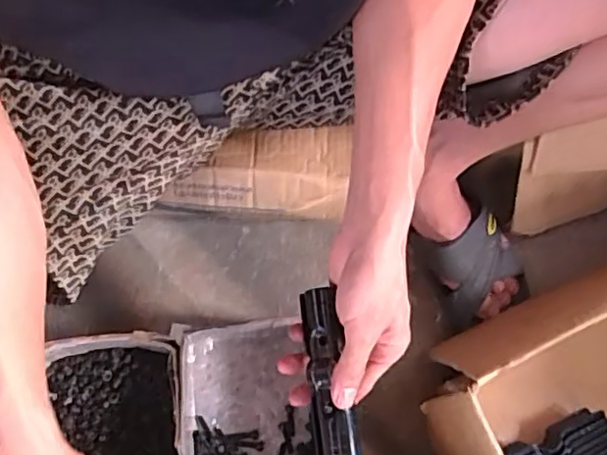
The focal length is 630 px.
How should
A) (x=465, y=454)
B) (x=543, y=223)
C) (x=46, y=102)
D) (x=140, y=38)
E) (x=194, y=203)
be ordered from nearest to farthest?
(x=140, y=38) → (x=46, y=102) → (x=465, y=454) → (x=194, y=203) → (x=543, y=223)

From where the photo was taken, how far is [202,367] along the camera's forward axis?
655 mm

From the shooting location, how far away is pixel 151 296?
67.6cm

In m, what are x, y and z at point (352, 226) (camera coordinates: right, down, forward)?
(0.035, -0.001, 0.454)

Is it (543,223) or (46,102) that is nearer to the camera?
(46,102)

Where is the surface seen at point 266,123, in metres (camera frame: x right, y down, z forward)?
(-0.033, -0.091, 0.549)

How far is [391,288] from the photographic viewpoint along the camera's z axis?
0.444 meters

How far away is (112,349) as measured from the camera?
23.89 inches

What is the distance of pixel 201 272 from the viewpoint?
0.692 metres

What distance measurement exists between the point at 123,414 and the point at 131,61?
35.1 cm

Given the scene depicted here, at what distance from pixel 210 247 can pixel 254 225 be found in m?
0.056

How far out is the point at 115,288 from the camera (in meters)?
0.669

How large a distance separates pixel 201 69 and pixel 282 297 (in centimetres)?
31.9

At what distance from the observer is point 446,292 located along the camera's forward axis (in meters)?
0.673

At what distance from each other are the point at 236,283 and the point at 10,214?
30.7 cm

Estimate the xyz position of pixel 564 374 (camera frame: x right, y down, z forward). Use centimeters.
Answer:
(27.4, 15.5, 66.8)

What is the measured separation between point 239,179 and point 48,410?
0.262m

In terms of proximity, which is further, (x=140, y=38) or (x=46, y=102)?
(x=46, y=102)

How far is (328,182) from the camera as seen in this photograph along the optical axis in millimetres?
597

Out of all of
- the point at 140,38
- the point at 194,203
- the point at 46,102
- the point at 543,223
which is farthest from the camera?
the point at 543,223

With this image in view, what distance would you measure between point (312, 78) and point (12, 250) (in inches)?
10.29

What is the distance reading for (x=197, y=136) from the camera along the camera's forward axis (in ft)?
1.619

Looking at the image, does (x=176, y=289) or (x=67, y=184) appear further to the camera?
(x=176, y=289)
